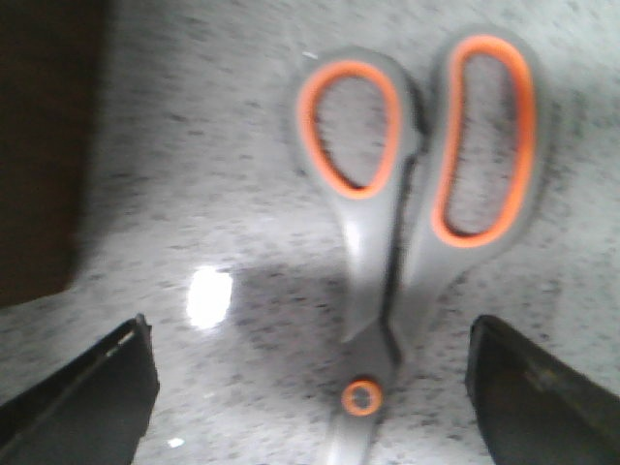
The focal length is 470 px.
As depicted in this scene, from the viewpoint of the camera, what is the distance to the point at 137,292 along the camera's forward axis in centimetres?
17.1

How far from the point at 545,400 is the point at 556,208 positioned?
9.0 centimetres

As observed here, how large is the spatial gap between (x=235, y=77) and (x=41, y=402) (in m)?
0.124

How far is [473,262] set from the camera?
0.148 meters

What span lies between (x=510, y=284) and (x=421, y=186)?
0.044m

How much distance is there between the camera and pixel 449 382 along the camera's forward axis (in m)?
0.158

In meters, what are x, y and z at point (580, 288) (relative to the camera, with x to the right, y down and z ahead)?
(0.086, 0.021, 0.155)

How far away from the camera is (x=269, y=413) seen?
0.165 m

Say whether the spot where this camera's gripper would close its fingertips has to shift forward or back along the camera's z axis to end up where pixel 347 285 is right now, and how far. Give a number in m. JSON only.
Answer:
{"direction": "forward", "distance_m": 0.038}

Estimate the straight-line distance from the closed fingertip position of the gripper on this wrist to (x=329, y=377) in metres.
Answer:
0.050

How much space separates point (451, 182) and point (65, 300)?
0.143m

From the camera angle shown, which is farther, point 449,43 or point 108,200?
point 108,200

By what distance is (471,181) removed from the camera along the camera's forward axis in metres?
0.158

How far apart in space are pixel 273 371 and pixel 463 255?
2.96 inches

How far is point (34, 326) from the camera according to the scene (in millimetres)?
175

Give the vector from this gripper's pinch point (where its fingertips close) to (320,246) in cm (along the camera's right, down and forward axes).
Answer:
(0.2, -2.3, 4.7)

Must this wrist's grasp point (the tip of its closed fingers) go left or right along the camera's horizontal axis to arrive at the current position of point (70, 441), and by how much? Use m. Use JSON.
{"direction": "left", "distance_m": 0.041}

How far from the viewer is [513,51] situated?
0.489 ft

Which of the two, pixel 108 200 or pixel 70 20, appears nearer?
pixel 70 20

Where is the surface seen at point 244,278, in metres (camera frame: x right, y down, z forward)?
(-0.024, 0.020, 0.167)

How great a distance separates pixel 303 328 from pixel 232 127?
0.248 feet

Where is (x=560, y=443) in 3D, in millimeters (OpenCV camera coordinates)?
(41, 36, 79)

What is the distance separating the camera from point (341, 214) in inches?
6.06

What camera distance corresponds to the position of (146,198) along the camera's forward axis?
17.2cm
